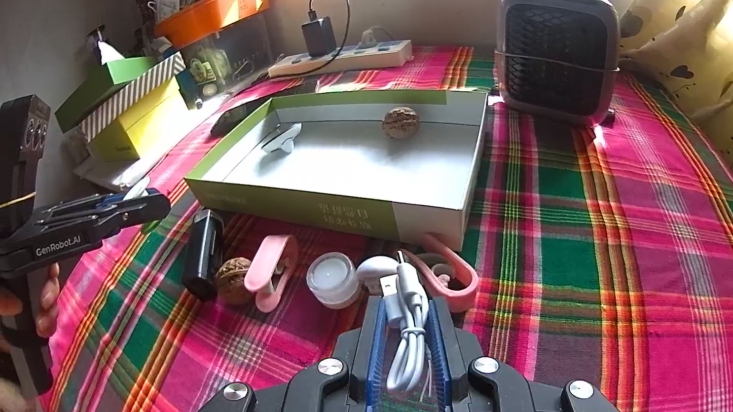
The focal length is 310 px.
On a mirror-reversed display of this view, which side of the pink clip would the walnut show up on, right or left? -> left
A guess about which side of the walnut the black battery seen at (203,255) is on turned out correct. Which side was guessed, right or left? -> left
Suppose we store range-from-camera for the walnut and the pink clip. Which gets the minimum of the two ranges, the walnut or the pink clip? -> the pink clip
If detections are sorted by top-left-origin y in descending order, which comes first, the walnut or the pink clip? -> the pink clip
